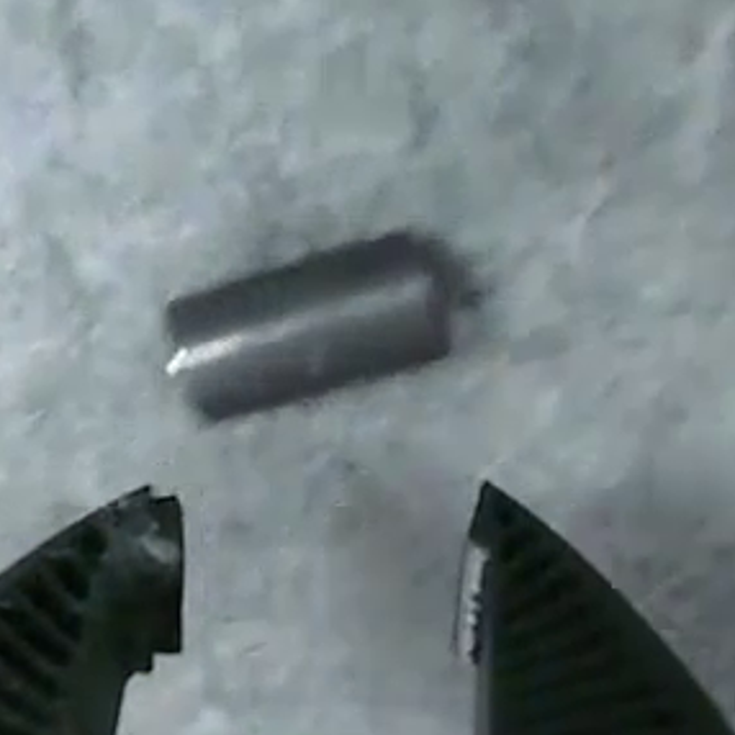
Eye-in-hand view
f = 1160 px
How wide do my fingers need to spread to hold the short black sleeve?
0.019 m
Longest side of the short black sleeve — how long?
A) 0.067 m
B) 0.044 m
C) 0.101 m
B)
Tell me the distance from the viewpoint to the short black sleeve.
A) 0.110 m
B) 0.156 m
B)
